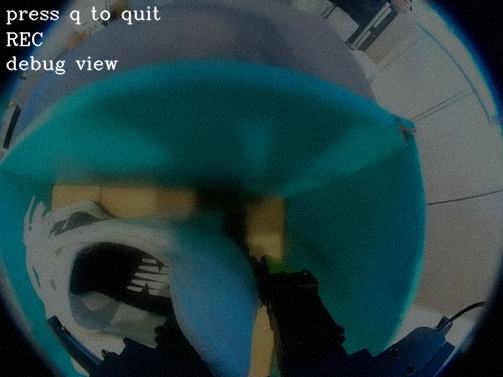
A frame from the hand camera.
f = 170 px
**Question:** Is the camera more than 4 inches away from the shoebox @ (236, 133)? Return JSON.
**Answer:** {"estimate": false}

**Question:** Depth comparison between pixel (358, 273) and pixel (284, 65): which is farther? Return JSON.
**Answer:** {"estimate": "pixel (284, 65)"}

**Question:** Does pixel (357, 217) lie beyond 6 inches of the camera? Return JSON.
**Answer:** {"estimate": false}

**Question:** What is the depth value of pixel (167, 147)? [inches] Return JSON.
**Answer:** {"estimate_in": 2.4}

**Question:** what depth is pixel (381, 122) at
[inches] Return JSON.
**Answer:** {"estimate_in": 1.4}

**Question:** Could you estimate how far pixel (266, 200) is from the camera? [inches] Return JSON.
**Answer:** {"estimate_in": 6.5}

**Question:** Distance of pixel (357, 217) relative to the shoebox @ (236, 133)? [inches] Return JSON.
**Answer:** {"estimate_in": 2.6}

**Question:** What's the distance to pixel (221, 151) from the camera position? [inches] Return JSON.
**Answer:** {"estimate_in": 2.6}

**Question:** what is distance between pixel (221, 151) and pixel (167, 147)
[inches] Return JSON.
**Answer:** {"estimate_in": 0.9}

